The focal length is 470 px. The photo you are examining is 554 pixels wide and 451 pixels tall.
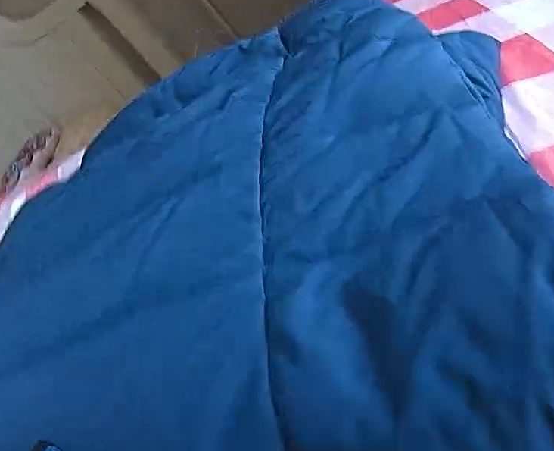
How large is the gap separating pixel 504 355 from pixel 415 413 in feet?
0.071

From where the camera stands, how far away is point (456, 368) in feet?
0.280

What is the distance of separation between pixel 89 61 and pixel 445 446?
1.325m

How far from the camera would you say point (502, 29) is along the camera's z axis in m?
0.254

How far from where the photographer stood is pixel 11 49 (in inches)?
44.38

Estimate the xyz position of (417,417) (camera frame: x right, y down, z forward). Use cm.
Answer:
(2.8, 3.6, 8.3)

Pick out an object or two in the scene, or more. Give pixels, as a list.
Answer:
- jacket (272,239)

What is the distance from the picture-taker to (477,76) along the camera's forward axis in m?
0.194

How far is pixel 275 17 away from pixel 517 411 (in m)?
1.222

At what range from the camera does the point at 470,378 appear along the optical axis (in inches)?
3.28

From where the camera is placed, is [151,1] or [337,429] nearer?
[337,429]

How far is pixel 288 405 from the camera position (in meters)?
0.093

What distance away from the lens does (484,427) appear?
0.079 metres

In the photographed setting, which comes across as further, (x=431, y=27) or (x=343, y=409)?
(x=431, y=27)

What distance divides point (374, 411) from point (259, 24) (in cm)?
121.6

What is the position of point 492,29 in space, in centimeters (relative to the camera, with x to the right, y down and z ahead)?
(13.7, -13.1, 26.0)

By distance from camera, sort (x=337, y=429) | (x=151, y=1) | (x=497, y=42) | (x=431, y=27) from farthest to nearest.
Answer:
(x=151, y=1), (x=431, y=27), (x=497, y=42), (x=337, y=429)

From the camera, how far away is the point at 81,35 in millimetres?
1125
